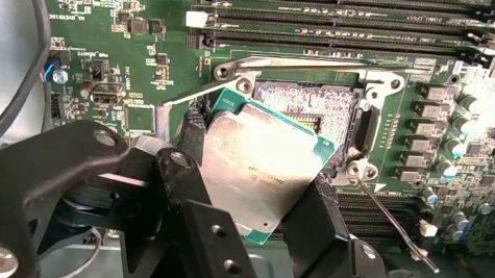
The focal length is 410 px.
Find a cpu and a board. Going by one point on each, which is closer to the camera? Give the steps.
Cpu: pixel (263, 165), depth ≈ 14.5 cm
Board: pixel (117, 20), depth ≈ 20.7 cm
Comparison: 14.5 < 20.7
Closer: cpu
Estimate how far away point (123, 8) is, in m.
0.205
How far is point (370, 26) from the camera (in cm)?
20.7
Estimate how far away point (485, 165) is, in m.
0.251
